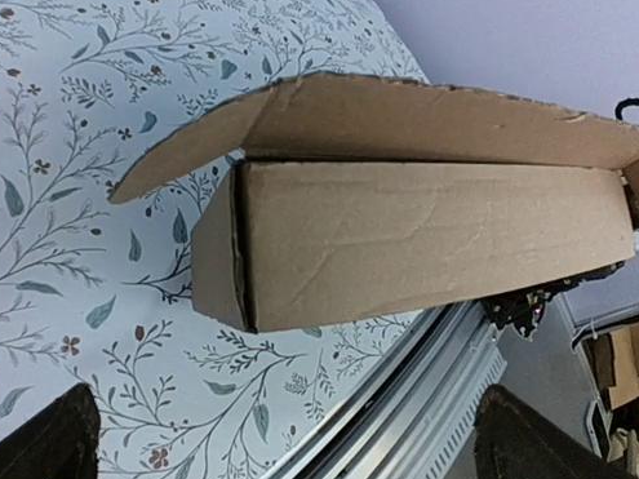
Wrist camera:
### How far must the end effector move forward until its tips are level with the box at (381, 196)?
About 8.9 centimetres.

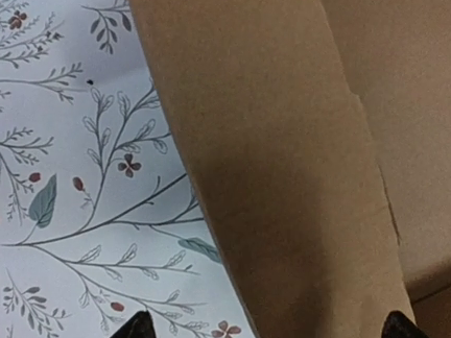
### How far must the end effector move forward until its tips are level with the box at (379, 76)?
About 10.4 centimetres.

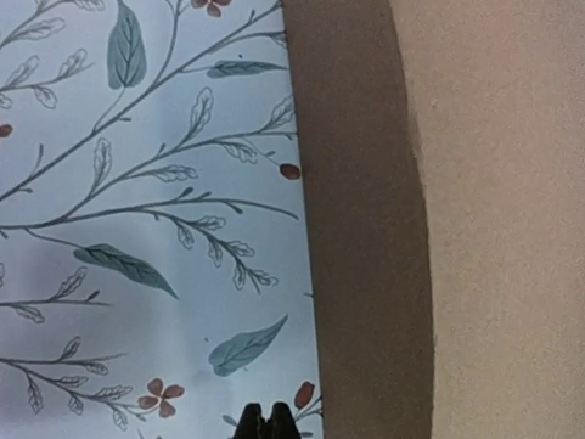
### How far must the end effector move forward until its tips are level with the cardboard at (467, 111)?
About 3.8 centimetres.

